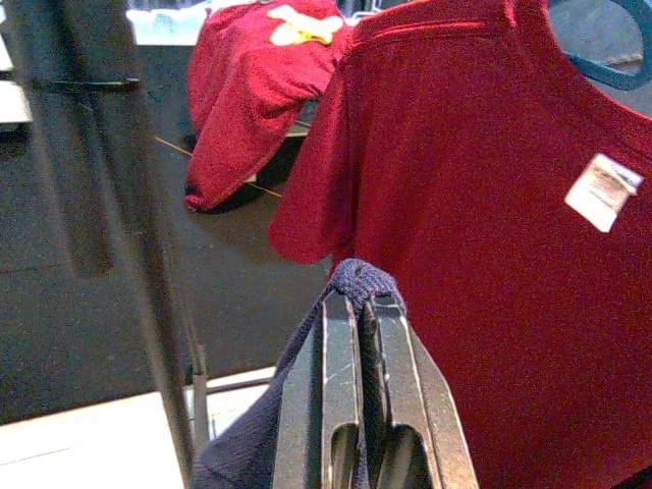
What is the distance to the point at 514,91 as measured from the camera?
0.264 metres

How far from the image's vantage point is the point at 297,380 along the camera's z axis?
0.079 m

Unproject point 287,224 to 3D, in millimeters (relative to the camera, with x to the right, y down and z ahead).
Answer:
(-46, -18, 440)

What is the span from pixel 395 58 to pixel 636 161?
0.593 ft

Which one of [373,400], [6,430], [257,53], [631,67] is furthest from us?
[257,53]

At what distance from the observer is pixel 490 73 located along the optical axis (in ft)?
0.890

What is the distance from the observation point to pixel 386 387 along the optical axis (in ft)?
0.239

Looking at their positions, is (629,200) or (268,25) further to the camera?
(268,25)

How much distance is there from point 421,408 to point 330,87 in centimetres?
35.2

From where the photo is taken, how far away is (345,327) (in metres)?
0.090

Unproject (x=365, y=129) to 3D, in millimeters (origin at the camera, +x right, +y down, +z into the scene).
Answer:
(31, -99, 369)

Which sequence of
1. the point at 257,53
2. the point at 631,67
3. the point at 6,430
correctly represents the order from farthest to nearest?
1. the point at 257,53
2. the point at 6,430
3. the point at 631,67

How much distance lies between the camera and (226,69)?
4.230 ft

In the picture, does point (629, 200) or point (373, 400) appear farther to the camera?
point (629, 200)

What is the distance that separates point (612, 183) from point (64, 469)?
1.020m

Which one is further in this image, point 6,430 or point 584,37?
point 6,430

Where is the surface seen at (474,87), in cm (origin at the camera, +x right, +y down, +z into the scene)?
(9.7, -10.4, 27.9)

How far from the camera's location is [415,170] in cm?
33.1

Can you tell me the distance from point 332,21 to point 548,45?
4.270 feet

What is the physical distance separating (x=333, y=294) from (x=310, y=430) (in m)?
0.043

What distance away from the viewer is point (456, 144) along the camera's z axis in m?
0.297

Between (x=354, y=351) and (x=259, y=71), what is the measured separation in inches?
48.80

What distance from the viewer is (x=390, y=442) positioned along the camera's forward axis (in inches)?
2.69
